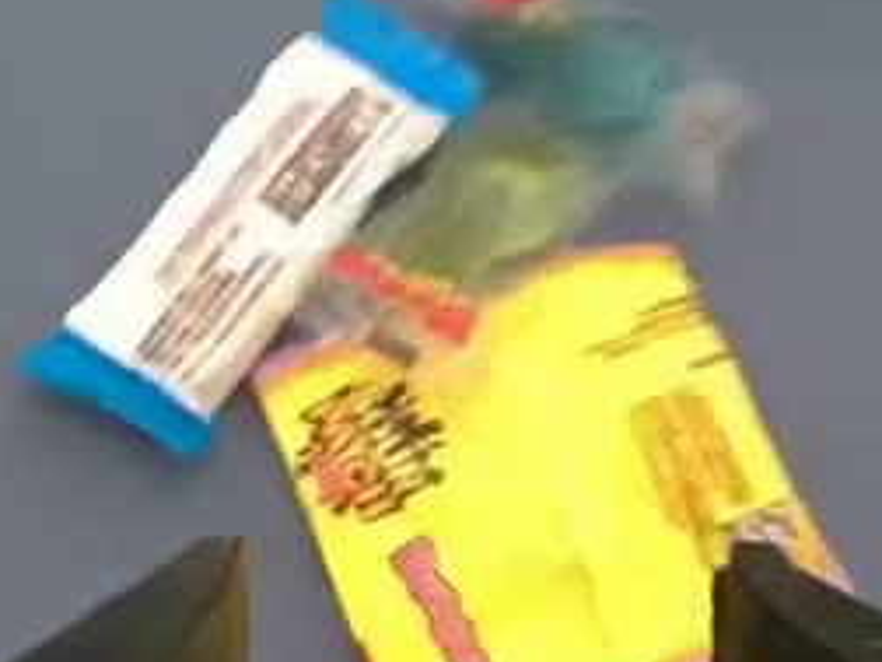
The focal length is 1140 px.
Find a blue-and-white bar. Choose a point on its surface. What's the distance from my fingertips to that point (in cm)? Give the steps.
Where the fingertips would meet: pixel (494, 582), depth: about 10.9 cm
Blue-and-white bar: pixel (257, 208), depth: about 19.4 cm
Ahead = object depth - fingertip depth = 19.4 - 10.9 = 8.5 cm
Right of the fingertips: about -3.2 cm
Down from the fingertips: about -4.9 cm
Straight-line distance = sqrt(ahead^2 + right^2 + down^2) = sqrt(8.5^2 + (-3.2)^2 + (-4.9)^2) = 10.3 cm
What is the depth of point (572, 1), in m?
0.230
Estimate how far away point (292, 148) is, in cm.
20.0
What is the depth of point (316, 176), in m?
0.199
